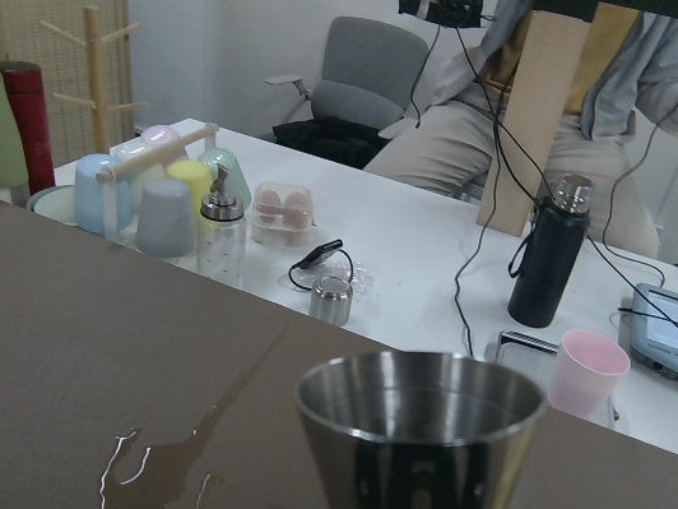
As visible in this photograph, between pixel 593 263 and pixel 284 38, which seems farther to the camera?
pixel 284 38

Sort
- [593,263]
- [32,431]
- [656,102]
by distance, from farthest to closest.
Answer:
[656,102] → [593,263] → [32,431]

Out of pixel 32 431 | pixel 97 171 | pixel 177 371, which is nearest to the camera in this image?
pixel 32 431

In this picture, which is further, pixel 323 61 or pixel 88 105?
pixel 323 61

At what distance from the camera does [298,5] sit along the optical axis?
2.401m

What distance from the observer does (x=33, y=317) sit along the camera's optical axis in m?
0.590

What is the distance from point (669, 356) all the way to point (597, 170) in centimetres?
61.5

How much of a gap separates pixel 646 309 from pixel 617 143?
620 mm

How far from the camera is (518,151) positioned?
1074mm

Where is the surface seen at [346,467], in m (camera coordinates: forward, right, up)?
(0.207, 0.002, -0.075)

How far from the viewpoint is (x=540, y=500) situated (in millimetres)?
478

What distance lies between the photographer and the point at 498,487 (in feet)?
0.684

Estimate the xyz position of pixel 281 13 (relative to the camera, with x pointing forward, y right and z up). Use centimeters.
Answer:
(243.7, -23.2, 96.9)

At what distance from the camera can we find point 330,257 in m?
0.943

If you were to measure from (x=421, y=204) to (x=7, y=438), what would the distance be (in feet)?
2.925

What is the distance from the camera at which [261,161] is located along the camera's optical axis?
127.7cm

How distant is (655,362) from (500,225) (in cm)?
41.0

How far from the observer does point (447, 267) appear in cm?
100.6

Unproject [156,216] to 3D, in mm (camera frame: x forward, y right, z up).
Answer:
(736, -223, 46)

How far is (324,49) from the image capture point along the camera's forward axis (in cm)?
243.8

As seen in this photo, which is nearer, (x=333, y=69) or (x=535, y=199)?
(x=535, y=199)

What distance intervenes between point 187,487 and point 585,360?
1.455ft

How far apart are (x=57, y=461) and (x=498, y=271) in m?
0.761
